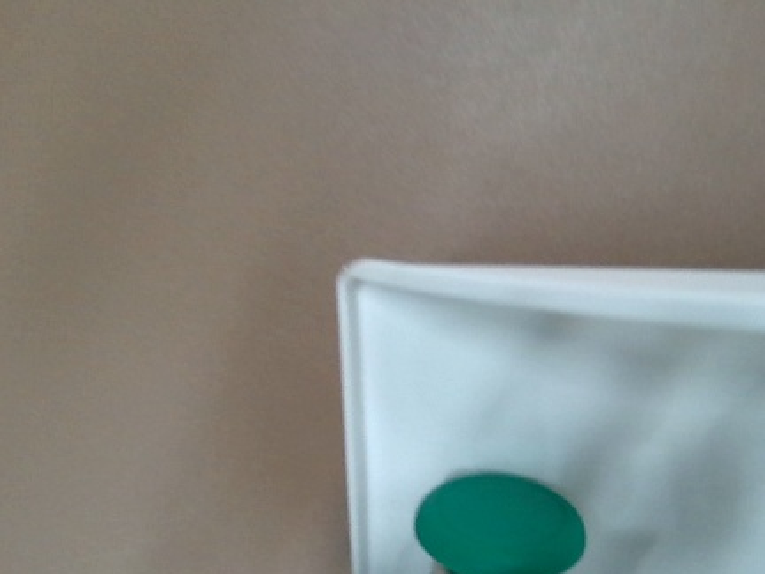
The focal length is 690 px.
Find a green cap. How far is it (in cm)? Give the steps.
Position in the image: (498, 528)
Edge pixels: (417, 531), (583, 531)
Span in pixels = 583 − 417 = 166 px
Real span ≈ 4.1 cm
Depth = focal length × real span ÷ span in pixels = 690 × 4.1 ÷ 166 = 17.0 cm
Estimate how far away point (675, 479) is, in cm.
18.2
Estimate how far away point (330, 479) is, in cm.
26.5
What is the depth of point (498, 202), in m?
0.227
